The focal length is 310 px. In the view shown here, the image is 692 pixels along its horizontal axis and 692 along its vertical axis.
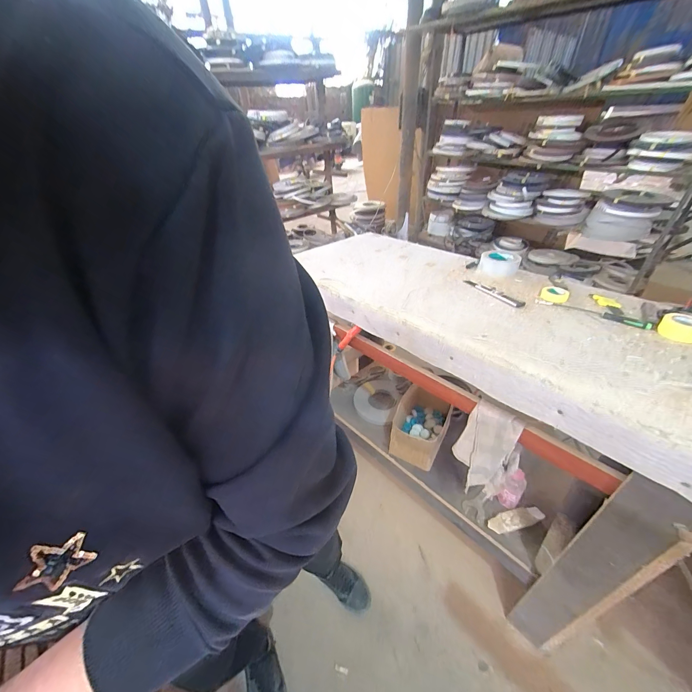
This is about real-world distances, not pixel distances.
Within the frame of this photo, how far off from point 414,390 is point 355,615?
31.27 inches

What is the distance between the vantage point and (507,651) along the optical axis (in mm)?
951

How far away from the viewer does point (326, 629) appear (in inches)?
40.36

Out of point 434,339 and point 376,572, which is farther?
point 376,572

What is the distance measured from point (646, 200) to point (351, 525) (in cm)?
269.5

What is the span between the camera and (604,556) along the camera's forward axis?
64.7 centimetres

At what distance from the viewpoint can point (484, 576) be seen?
109.5cm

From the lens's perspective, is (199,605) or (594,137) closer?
(199,605)

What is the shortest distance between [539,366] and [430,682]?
1.018 meters

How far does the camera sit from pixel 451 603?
1060mm

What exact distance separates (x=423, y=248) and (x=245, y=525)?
1090mm

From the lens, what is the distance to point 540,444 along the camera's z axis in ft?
2.203

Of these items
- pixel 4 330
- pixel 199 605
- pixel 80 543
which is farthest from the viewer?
pixel 199 605

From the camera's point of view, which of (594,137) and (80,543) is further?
(594,137)

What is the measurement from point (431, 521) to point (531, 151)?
8.122ft

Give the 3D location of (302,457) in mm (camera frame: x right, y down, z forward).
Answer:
(-28, 72, 201)

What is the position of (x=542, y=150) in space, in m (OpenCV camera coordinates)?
(1.361, -1.354, 2.154)

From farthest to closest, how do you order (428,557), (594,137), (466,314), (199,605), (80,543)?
(594,137) → (428,557) → (466,314) → (199,605) → (80,543)

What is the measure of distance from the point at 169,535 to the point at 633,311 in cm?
102.2

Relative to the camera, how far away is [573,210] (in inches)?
87.89

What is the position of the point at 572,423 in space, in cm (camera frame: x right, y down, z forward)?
(41.5, 14.2, 56.9)

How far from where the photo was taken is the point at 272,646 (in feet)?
3.144

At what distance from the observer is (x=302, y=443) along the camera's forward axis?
200mm
